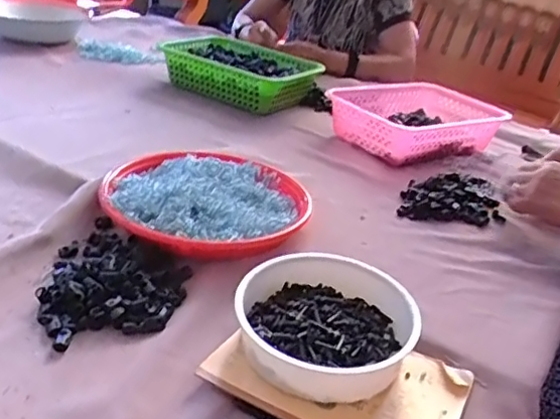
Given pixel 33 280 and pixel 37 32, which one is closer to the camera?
pixel 33 280

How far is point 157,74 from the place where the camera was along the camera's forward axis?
125.5cm

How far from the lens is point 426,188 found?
881mm

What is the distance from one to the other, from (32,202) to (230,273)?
28.3 centimetres

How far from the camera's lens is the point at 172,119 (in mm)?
1000

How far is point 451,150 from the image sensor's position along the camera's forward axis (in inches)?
42.03

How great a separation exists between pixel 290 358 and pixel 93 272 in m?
0.23

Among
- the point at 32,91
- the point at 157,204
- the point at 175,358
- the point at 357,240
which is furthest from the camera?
the point at 32,91

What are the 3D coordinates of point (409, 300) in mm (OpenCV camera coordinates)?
(122, 86, 557)

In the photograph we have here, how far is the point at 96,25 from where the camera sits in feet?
4.95

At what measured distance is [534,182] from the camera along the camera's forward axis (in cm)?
81.3

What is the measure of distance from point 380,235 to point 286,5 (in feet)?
3.25

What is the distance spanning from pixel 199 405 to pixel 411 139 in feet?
2.08

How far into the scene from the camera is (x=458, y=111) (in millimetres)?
1203

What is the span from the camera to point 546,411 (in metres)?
0.76

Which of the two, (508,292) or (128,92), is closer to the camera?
(508,292)

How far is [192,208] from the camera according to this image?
0.68 m

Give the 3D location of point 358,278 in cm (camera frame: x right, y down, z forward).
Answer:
(7.9, 7.0, 59.8)

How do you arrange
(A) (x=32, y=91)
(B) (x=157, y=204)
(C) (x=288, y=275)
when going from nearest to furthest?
1. (C) (x=288, y=275)
2. (B) (x=157, y=204)
3. (A) (x=32, y=91)

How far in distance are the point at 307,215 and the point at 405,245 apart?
0.412 feet

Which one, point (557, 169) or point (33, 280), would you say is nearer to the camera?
point (33, 280)

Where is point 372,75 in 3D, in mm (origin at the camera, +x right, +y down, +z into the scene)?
(240, -350, 1540)

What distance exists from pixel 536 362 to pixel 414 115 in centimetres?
69.0
